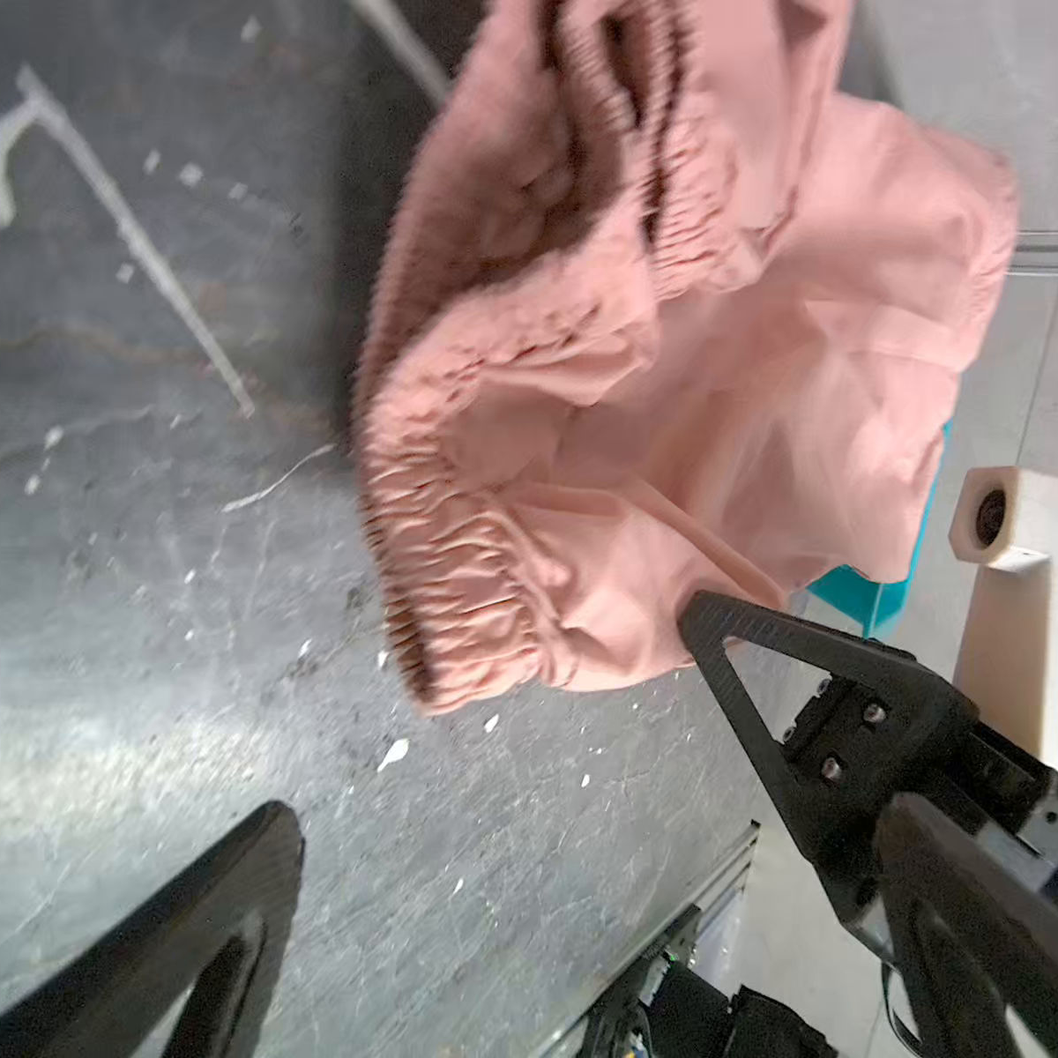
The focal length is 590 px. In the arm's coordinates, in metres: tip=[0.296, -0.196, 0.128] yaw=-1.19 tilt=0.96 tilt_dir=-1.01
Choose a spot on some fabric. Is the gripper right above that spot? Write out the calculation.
Fabric: pixel (696, 258)
Going straight down, the gripper lands at: (225, 629)
Offset right in the image ≈ 0.125 m
Offset up in the image ≈ 0.090 m
Image right, in the arm's axes = (cos(yaw), sin(yaw)) = (cos(-1.19), sin(-1.19)) = (0.372, -0.928)
Image up, in the arm's axes = (-sin(yaw), cos(yaw)) = (0.928, 0.372)
Move = offset right × image right + offset up × image up = 0.125 × (0.372, -0.928) + 0.090 × (0.928, 0.372) = (0.130, -0.083) m
Goal = tip + move = (0.296, -0.196) + (0.130, -0.083) = (0.426, -0.279) m
Distance to move = √(0.130² + (-0.083)²) = 0.154 m
Lined up (within 0.02 m)? 0.154 ≥ 0.02, so no
